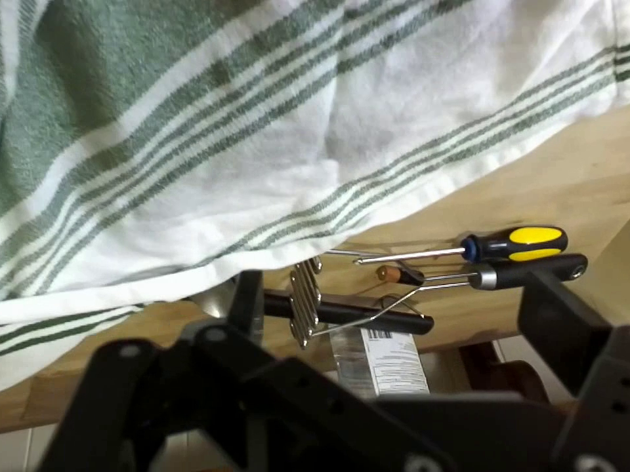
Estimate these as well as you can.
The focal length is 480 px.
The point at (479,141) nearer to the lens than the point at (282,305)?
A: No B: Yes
B
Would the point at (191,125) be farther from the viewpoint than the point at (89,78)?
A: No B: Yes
B
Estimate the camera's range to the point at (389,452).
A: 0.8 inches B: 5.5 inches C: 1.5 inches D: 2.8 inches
D
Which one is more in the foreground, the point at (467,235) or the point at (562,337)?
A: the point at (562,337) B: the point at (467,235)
A
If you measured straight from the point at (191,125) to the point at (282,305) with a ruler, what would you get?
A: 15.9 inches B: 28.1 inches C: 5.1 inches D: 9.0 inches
D
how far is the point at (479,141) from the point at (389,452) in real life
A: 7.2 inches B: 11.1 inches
B
